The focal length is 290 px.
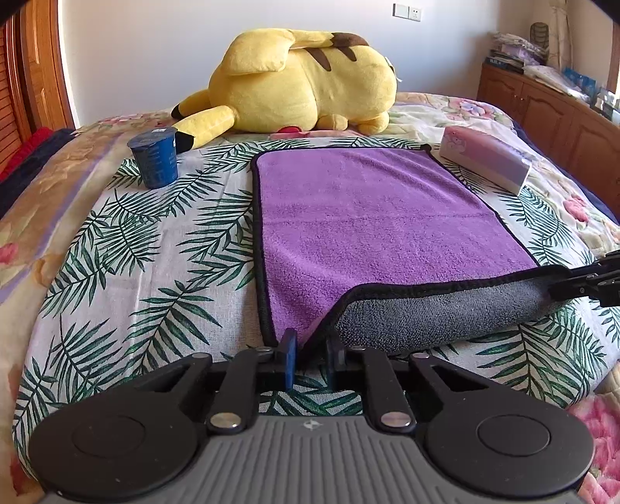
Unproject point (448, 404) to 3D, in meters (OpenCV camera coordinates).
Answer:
(0.035, 0.035, 0.062)

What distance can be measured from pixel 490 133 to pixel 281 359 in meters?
0.84

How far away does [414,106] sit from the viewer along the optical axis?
2.271 ft

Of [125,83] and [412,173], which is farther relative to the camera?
[125,83]

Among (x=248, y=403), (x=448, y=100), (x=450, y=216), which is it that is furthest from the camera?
(x=448, y=100)

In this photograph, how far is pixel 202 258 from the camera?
227 mm

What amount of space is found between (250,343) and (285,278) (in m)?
0.05

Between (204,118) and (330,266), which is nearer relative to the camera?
(330,266)

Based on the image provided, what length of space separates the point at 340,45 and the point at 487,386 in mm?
592

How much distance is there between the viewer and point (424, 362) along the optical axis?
0.289 feet

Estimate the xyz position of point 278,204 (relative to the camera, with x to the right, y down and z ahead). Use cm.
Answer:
(-3.3, -6.3, 27.6)

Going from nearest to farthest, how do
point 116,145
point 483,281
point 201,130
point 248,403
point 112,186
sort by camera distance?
1. point 248,403
2. point 483,281
3. point 112,186
4. point 201,130
5. point 116,145

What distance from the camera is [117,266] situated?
215 mm

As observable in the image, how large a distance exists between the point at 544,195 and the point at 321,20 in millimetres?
1302

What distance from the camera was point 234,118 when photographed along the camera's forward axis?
0.44 m

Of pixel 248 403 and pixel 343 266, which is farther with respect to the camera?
pixel 343 266

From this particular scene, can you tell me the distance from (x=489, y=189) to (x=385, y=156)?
163 millimetres

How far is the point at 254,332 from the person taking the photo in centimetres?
17.9

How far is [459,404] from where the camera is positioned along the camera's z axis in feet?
0.20

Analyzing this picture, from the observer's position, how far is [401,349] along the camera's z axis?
164 millimetres

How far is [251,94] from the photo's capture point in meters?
0.42

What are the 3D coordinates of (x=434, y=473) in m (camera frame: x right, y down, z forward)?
(0.023, 0.039, 0.041)

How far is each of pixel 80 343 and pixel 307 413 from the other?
0.566 feet
